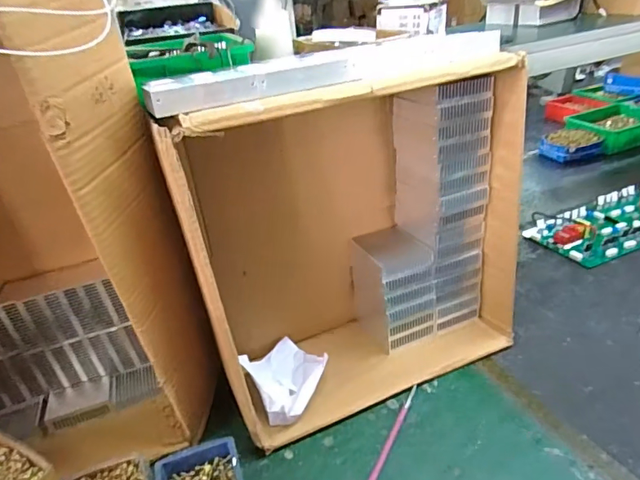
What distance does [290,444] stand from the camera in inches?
24.00

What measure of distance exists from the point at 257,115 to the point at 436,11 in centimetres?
56.0

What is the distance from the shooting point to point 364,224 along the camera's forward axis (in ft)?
2.405

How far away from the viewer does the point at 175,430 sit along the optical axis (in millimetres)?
633

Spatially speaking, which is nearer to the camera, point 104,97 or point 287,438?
point 104,97

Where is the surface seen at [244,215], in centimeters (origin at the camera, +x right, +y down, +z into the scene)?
(-10.5, -3.4, 65.0)

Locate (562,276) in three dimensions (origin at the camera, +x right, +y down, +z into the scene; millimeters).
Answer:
(448, 67, 882)

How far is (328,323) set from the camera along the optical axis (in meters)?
0.763

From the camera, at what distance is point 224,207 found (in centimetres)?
63.8

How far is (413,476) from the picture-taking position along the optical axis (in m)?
0.560

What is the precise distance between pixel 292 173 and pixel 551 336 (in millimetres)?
473

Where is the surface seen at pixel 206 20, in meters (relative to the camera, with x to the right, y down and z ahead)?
(-0.209, -0.402, 0.858)

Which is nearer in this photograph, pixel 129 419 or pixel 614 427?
pixel 614 427

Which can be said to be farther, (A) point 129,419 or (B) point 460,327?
(B) point 460,327

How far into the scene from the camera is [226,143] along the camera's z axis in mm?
606

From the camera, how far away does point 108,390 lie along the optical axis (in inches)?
26.66

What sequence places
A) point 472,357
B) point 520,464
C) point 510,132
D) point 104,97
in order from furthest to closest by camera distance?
1. point 472,357
2. point 510,132
3. point 520,464
4. point 104,97

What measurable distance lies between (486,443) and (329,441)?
0.195 meters

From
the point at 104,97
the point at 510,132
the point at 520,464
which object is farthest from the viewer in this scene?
the point at 510,132

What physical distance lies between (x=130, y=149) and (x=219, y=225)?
0.194m

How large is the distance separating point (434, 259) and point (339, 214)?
0.503 ft

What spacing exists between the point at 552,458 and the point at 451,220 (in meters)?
0.316

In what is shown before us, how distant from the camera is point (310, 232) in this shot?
2.280 ft
